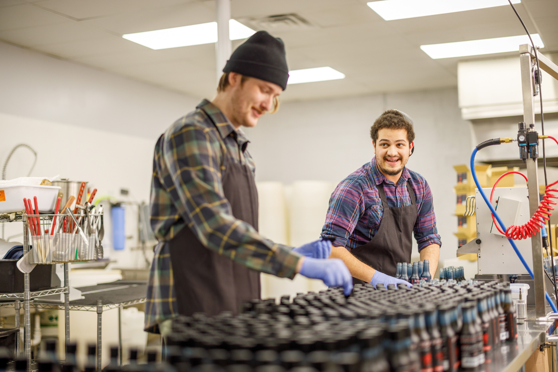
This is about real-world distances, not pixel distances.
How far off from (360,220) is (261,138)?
211 inches

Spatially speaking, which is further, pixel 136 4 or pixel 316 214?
pixel 316 214

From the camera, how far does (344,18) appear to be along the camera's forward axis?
4.28m

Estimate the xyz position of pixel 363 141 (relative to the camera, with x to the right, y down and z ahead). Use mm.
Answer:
(1151, -607, 7141)

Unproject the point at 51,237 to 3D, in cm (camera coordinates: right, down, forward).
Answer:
(-122, 28, 280)

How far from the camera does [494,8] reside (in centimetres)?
409

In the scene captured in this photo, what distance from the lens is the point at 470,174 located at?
202 inches

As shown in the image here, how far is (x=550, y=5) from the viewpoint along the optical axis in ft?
13.2

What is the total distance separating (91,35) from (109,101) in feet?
4.04

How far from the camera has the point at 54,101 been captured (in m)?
5.08

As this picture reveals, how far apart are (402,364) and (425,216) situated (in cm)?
182

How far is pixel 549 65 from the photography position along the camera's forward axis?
2.52 m

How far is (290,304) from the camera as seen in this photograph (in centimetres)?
134

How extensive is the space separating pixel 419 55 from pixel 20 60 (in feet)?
12.7

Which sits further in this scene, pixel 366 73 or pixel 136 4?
pixel 366 73

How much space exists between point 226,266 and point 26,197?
5.86 feet

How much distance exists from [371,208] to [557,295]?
0.88m

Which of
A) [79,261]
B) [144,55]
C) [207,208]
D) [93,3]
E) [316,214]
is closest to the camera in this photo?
[207,208]

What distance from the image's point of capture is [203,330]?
1.08m

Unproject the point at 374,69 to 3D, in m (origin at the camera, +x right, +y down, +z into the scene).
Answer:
(1.07, -1.31, 5.84)

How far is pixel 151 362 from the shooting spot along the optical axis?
1077 millimetres

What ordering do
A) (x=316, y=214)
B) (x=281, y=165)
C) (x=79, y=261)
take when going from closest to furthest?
1. (x=79, y=261)
2. (x=316, y=214)
3. (x=281, y=165)
